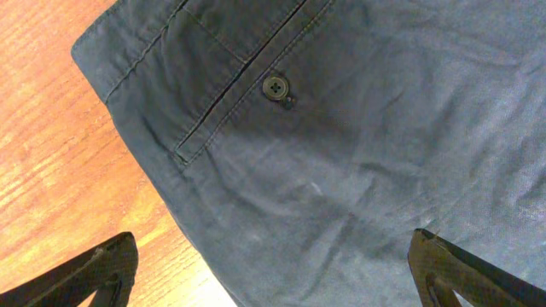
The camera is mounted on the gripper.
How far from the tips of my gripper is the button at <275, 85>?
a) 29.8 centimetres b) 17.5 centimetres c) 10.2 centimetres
c) 10.2 centimetres
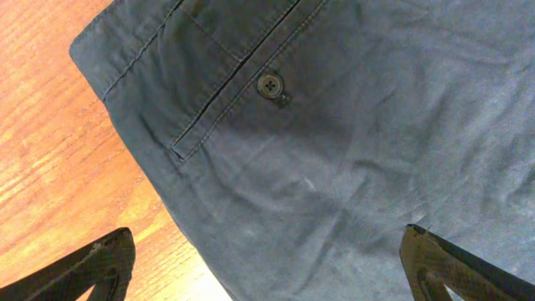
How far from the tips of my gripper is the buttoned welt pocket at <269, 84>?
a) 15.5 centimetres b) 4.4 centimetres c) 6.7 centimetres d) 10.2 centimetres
d) 10.2 centimetres
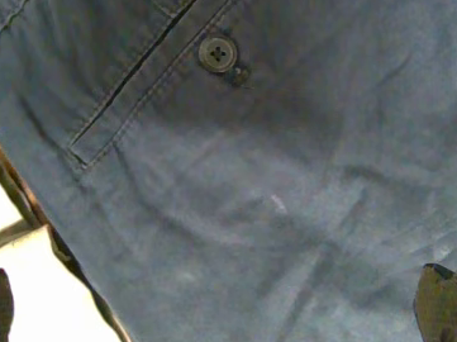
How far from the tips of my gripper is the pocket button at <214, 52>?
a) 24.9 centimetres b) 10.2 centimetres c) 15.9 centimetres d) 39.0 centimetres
b) 10.2 centimetres
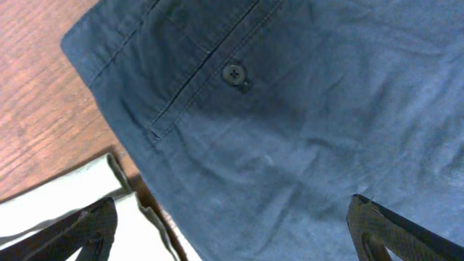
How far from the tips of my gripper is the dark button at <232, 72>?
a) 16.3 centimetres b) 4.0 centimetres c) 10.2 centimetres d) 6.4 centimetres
c) 10.2 centimetres
